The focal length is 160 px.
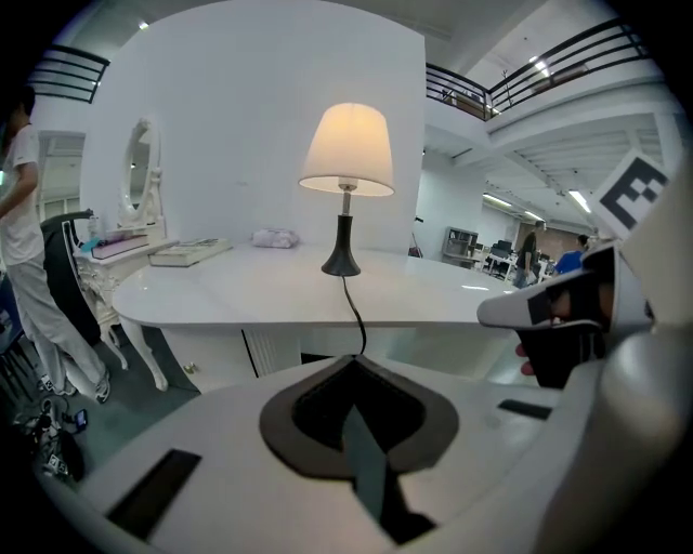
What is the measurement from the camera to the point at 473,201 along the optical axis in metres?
3.120

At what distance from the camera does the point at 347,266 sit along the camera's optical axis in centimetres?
38.4

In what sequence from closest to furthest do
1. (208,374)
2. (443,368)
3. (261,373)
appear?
1. (208,374)
2. (261,373)
3. (443,368)

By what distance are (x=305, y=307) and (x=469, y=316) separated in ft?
0.912

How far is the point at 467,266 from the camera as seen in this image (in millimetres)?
3347

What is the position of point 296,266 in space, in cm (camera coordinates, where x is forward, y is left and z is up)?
(41.4, 13.6, 2.5)

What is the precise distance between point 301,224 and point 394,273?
461 mm

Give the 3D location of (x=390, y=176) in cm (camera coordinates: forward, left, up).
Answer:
(29.8, -8.5, 20.3)

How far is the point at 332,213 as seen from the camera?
0.665 m

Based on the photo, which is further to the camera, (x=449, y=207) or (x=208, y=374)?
(x=449, y=207)

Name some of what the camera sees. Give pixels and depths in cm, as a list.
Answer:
- lamp (347, 161): 25.1 cm

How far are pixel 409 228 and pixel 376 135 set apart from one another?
49.9cm

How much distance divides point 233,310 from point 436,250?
406.6cm

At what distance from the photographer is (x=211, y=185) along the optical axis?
1.953 ft

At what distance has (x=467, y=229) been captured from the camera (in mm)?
3346

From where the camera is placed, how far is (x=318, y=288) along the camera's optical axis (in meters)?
0.305

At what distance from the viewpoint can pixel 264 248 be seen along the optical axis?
0.590 m

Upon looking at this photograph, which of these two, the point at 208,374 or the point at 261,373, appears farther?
the point at 261,373
